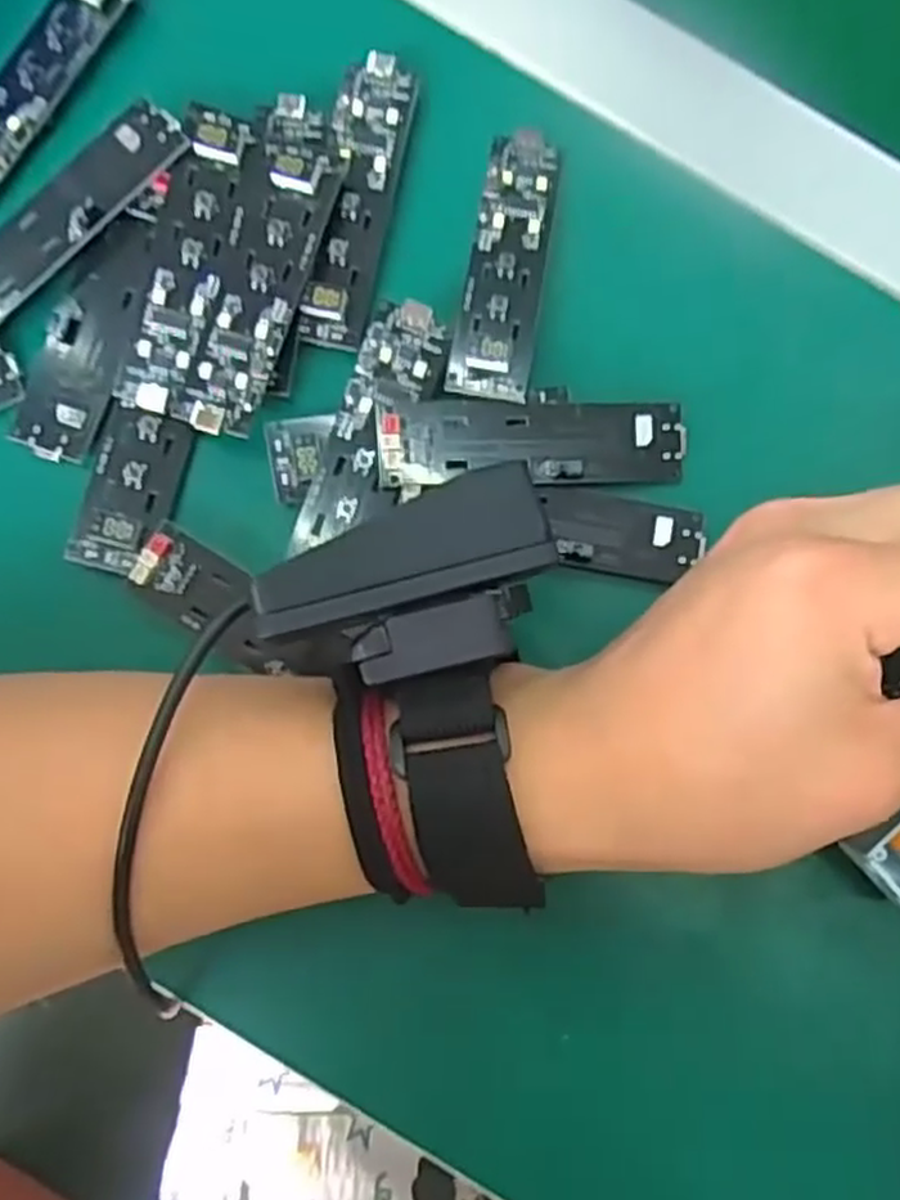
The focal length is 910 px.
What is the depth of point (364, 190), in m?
0.274
